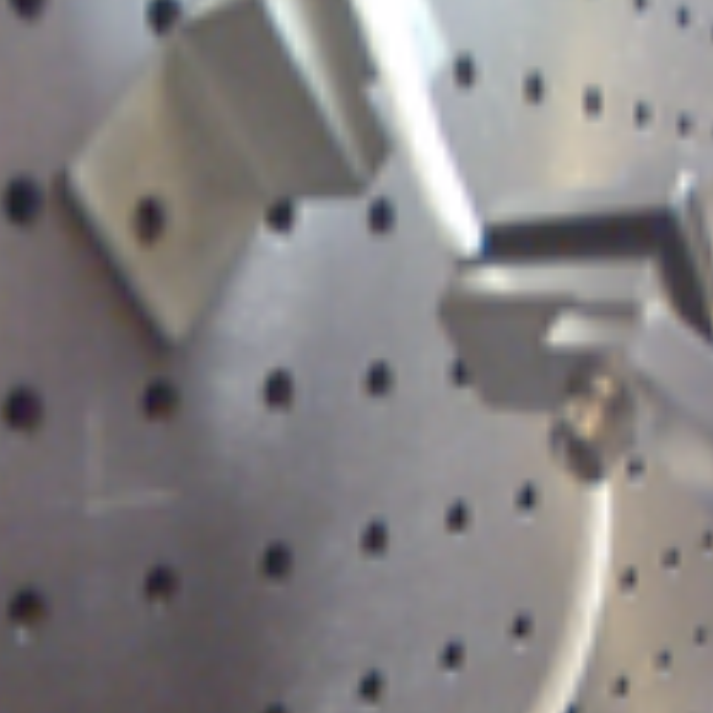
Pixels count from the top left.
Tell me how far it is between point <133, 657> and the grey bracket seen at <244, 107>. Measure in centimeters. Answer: ~7.4 centimeters
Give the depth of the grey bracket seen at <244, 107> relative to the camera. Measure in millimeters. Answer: The camera is 148 millimeters from the grey bracket seen at <244, 107>.
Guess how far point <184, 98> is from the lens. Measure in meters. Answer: Around 0.149 meters.
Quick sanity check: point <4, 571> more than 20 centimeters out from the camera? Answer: No
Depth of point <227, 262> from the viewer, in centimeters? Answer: The depth is 15.7 centimeters.
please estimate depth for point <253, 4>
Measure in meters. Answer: I'd say 0.130 meters.
